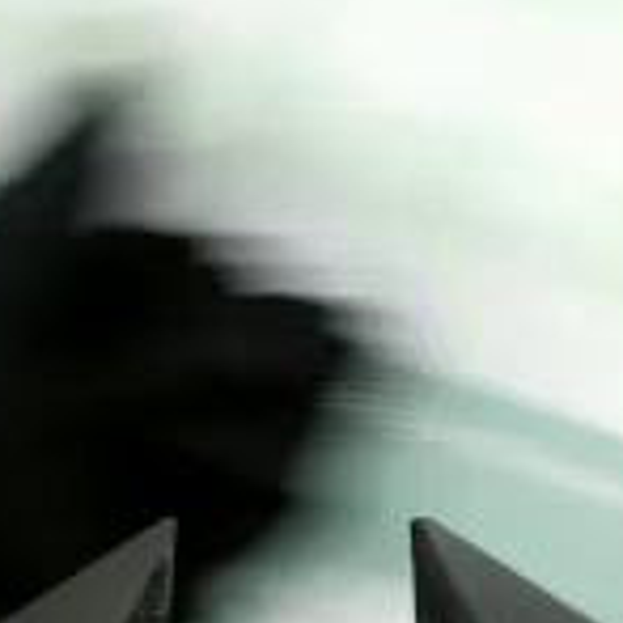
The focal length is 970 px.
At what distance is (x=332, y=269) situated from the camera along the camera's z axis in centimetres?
35.9

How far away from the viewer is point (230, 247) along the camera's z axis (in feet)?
1.205

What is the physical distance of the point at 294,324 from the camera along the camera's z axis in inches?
14.03

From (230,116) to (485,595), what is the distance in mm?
250

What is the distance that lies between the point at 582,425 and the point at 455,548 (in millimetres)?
175

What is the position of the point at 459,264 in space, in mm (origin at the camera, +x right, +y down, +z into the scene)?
(52, -16, 346)

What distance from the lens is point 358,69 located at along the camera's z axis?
352 millimetres

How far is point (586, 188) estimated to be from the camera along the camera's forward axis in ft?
1.092

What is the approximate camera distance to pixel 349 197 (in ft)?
1.167

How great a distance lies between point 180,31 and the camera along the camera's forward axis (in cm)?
37.1

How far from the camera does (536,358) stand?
0.340 metres

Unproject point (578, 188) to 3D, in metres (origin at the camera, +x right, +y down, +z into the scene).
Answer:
(0.090, -0.041, 0.333)

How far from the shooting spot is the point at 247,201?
1.201ft

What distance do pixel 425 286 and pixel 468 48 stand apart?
83 millimetres

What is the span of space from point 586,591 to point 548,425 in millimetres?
60

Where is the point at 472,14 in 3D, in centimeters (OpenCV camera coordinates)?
(5.5, -10.2, 34.1)

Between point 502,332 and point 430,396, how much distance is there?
0.113 feet
